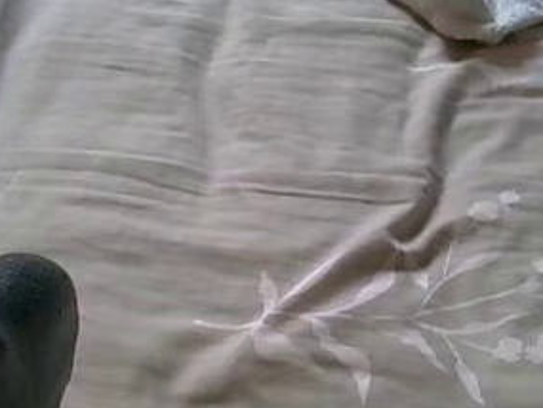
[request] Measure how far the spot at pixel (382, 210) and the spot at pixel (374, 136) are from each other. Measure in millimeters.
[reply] approx. 53 mm
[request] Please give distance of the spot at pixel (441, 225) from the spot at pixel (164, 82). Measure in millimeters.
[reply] approx. 186 mm
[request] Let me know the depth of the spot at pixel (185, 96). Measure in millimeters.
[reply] approx. 460 mm
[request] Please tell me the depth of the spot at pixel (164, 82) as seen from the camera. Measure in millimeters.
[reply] approx. 467 mm
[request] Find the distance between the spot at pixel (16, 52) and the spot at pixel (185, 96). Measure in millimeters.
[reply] approx. 114 mm
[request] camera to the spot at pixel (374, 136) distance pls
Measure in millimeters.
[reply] approx. 436 mm
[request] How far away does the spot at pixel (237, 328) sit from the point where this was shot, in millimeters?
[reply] approx. 358 mm
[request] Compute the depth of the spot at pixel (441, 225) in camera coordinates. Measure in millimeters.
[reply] approx. 397 mm
